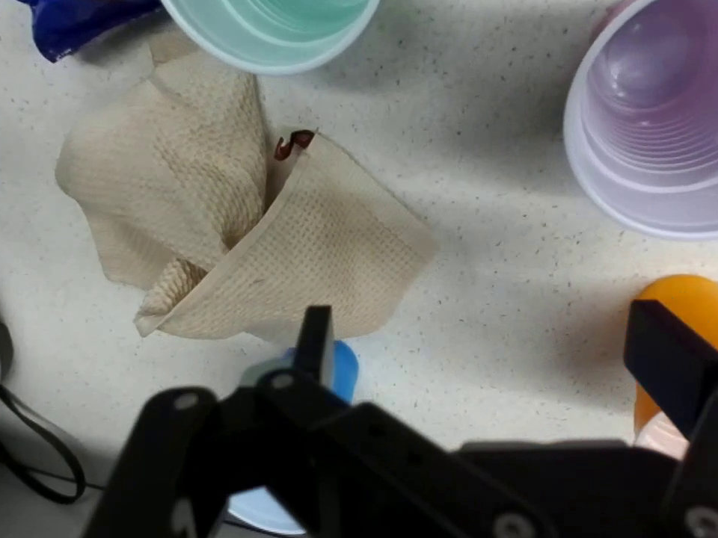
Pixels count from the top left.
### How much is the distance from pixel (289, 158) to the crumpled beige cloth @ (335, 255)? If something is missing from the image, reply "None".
68 millimetres

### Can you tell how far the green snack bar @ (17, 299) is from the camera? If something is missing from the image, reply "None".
None

